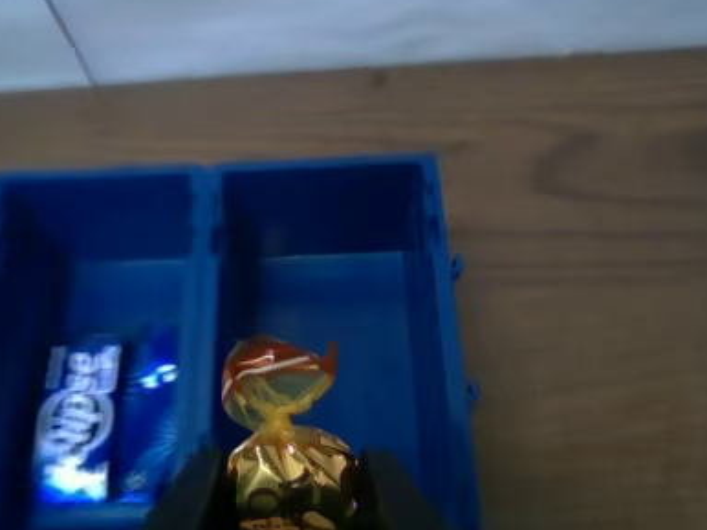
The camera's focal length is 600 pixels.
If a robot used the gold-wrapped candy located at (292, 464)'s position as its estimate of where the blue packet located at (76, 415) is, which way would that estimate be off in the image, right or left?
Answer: right
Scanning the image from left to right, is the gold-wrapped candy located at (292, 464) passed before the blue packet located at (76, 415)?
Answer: no
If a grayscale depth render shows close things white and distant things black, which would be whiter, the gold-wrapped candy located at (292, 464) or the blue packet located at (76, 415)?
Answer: the gold-wrapped candy
